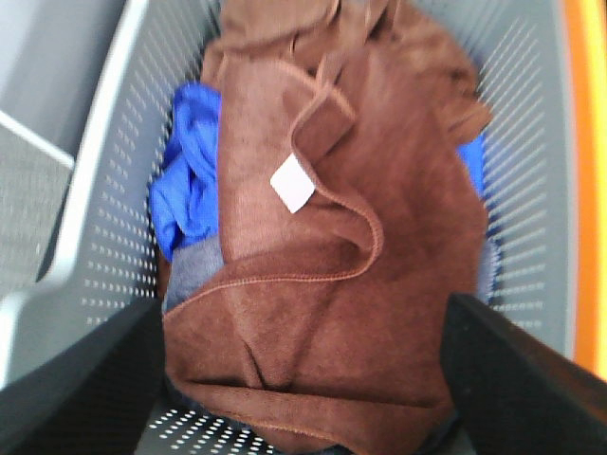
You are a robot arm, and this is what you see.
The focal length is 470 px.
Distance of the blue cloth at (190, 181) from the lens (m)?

0.355 m

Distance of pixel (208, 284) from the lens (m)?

0.288 m

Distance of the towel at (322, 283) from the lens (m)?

0.286 m

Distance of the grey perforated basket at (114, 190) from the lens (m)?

0.288 m

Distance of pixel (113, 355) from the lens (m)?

0.090 m

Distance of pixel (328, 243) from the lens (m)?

0.301 m

